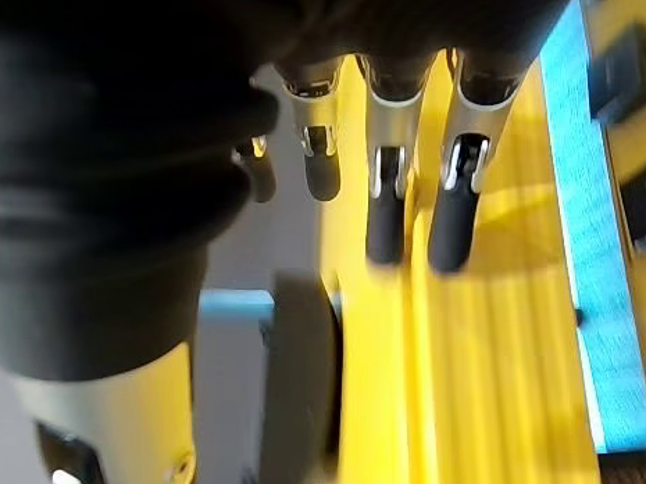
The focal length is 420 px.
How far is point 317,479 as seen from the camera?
259 mm

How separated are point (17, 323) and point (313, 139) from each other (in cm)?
9.0

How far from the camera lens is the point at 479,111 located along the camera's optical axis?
94mm

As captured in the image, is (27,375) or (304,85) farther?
(304,85)

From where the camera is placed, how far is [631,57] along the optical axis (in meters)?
0.49

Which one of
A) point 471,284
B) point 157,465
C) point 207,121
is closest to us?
point 207,121

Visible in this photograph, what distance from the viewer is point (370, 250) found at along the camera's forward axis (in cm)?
13.6

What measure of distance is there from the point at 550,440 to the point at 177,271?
111 mm

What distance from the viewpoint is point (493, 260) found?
0.12 meters

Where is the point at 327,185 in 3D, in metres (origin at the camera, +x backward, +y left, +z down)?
(-0.147, -0.001, -0.020)

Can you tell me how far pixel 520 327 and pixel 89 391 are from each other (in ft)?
0.35

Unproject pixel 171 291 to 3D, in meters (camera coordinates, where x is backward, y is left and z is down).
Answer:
(-0.070, 0.025, 0.008)

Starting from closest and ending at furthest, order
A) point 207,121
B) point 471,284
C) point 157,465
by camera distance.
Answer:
point 207,121 → point 157,465 → point 471,284

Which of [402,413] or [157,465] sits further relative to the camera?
[402,413]

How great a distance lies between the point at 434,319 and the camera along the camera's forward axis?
0.12 m

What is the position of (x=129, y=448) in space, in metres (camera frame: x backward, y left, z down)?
(-0.084, 0.038, 0.040)

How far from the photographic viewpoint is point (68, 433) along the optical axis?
0.255 feet

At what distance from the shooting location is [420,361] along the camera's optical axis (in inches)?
4.79

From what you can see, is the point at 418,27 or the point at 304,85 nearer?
the point at 418,27

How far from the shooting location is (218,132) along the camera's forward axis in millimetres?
59

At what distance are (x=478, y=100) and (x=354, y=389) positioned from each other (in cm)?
14.5

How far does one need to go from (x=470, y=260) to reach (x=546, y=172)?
0.05 m
